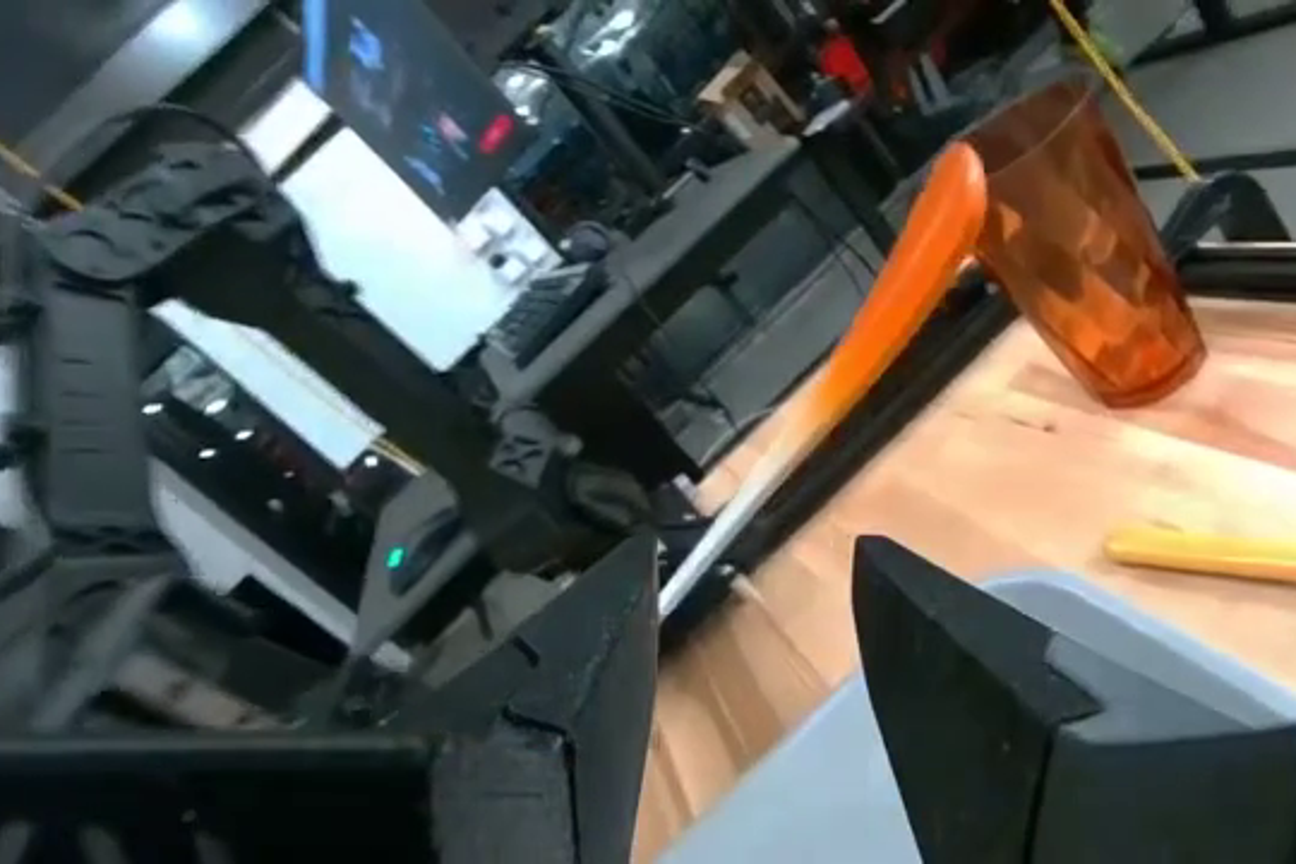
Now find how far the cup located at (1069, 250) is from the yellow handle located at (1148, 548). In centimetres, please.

14.5 cm

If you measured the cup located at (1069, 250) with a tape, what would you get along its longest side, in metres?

0.171 m

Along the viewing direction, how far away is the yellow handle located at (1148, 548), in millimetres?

338 mm

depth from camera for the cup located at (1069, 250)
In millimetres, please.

376 mm

